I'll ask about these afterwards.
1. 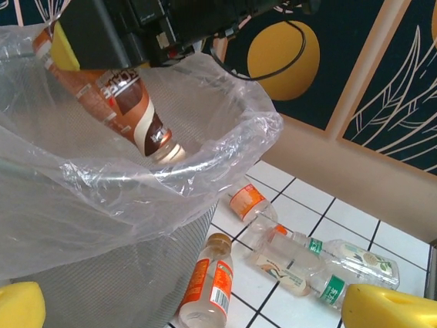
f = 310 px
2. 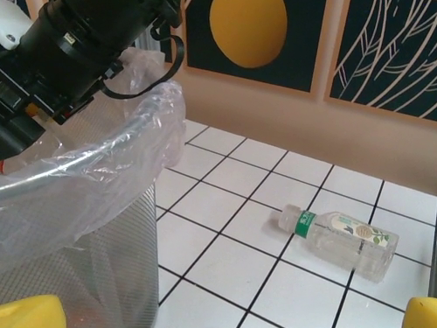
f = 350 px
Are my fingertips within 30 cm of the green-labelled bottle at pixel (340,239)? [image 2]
No.
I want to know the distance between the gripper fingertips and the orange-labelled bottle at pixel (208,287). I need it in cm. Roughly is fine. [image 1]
About 30 cm.
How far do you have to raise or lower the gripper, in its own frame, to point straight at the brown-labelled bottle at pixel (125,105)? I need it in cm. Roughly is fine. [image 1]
Up: 2 cm.
